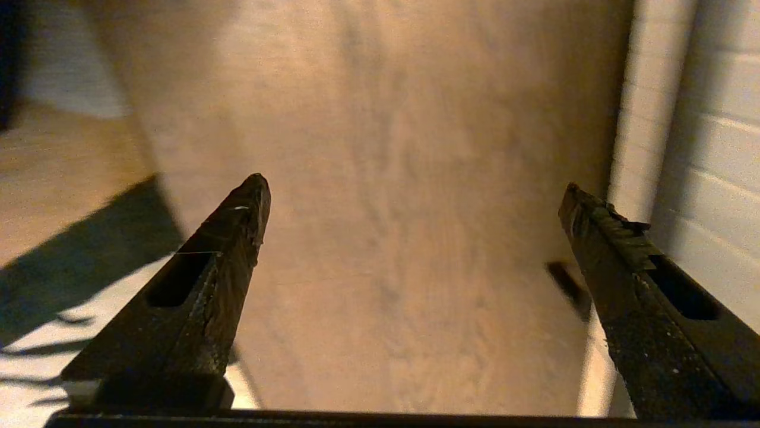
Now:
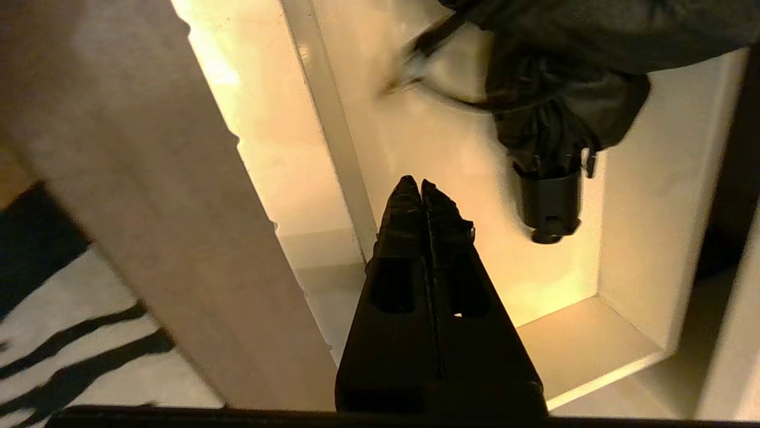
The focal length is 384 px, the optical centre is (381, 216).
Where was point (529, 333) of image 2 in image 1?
out of view
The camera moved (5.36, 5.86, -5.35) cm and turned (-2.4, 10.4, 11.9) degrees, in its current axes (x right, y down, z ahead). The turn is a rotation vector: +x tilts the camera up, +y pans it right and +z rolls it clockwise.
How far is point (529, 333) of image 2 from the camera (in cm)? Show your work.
In image 1: out of view, so can't triangulate
Depth ≈ 31.4 cm
